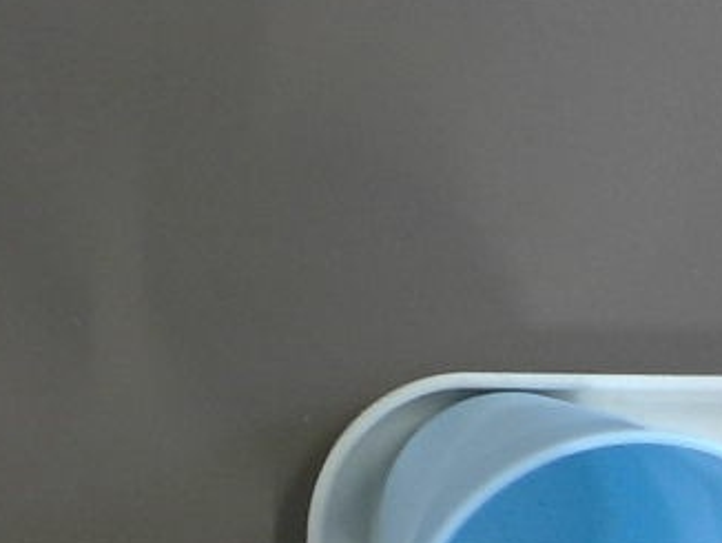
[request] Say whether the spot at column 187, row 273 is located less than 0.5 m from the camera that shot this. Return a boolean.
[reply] True
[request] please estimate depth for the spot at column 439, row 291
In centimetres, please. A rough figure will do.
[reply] 24 cm
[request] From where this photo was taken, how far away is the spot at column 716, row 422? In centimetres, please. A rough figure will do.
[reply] 25 cm
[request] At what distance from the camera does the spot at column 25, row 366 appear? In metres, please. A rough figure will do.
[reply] 0.23 m
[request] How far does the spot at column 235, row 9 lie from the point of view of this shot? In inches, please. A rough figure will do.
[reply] 9 in
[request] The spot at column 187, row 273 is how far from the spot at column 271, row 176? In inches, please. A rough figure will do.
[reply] 1 in
